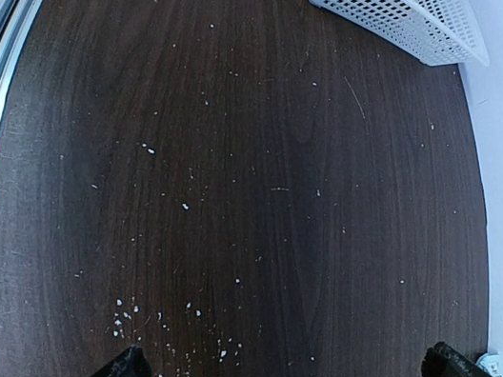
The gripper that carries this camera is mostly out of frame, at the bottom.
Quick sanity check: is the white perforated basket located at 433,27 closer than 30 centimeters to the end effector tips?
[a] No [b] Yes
[a] No
